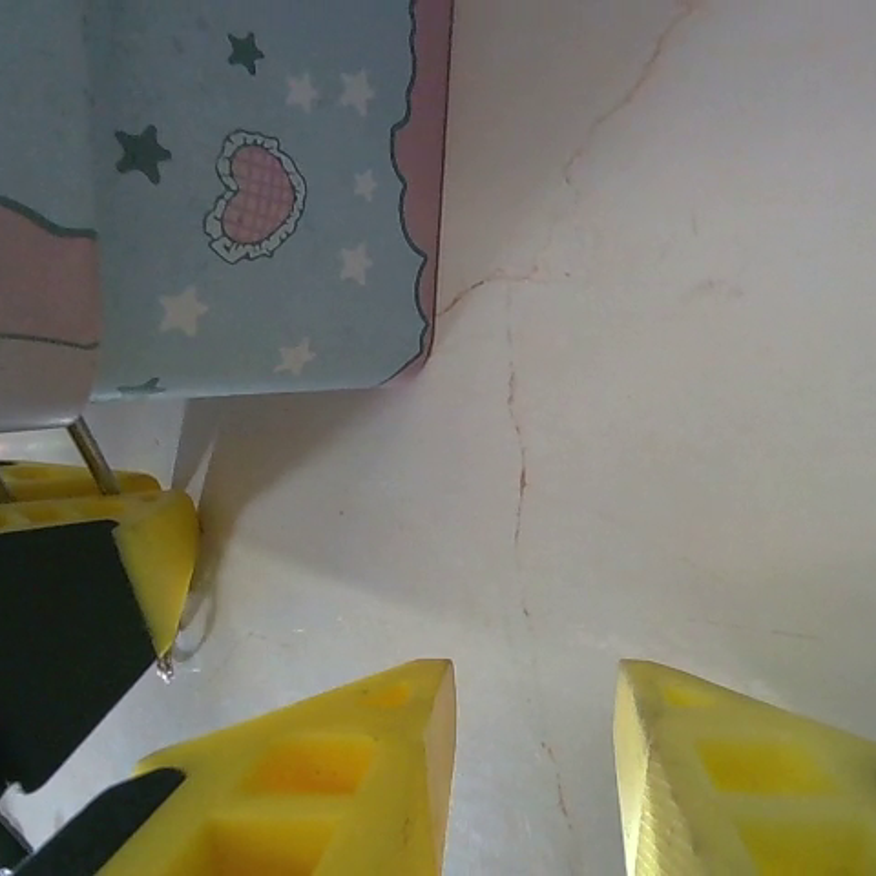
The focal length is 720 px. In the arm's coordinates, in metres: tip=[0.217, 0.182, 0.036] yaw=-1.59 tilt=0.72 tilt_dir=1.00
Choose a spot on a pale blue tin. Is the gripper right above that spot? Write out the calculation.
Pale blue tin: at (256, 185)
Spot straight below the gripper: (628, 637)
Error right in the image: about -0.039 m
Error up in the image: about 0.068 m
Image right, in the arm's axes = (cos(yaw), sin(yaw)) = (cos(-1.59), sin(-1.59)) = (-0.019, -1.000)
Image up, in the arm's axes = (-sin(yaw), cos(yaw)) = (1.000, -0.019)
Move = error right * image right + error up * image up = -0.039 * (-0.019, -1.000) + 0.068 * (1.000, -0.019) = (0.069, 0.038) m
New position = tip + move = (0.217, 0.182) + (0.069, 0.038) = (0.286, 0.220) m
Distance to move = sqrt(0.069^2 + 0.038^2) = 0.079 m
Lined up (within 0.02 m)? 0.079 >= 0.02, so no
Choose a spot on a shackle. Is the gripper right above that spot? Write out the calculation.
Shackle: at (92, 457)
Spot straight below the gripper: (628, 637)
Error right in the image: about -0.141 m
Error up in the image: about 0.018 m
Image right, in the arm's axes = (cos(yaw), sin(yaw)) = (cos(-1.59), sin(-1.59)) = (-0.019, -1.000)
Image up, in the arm's axes = (-sin(yaw), cos(yaw)) = (1.000, -0.019)
Move = error right * image right + error up * image up = -0.141 * (-0.019, -1.000) + 0.018 * (1.000, -0.019) = (0.021, 0.141) m
New position = tip + move = (0.217, 0.182) + (0.021, 0.141) = (0.238, 0.323) m
Distance to move = sqrt(0.021^2 + 0.141^2) = 0.143 m
Lined up (within 0.02 m)? 0.143 >= 0.02, so no
